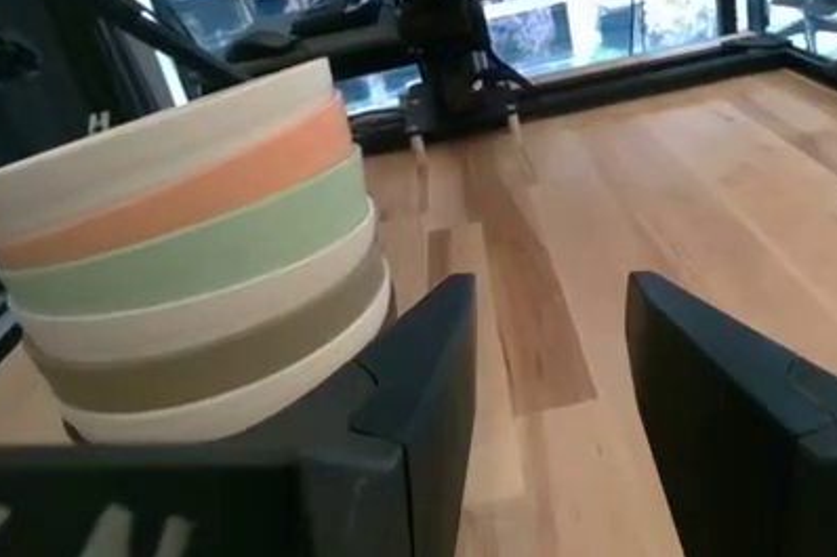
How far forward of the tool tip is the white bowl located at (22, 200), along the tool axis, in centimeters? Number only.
10.8

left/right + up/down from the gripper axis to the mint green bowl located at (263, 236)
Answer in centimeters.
9.3 to the left, 4.8 down

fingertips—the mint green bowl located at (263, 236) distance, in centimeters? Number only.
16.4

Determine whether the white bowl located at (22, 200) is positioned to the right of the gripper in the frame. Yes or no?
no

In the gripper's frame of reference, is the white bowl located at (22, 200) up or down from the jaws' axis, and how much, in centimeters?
2.7 down

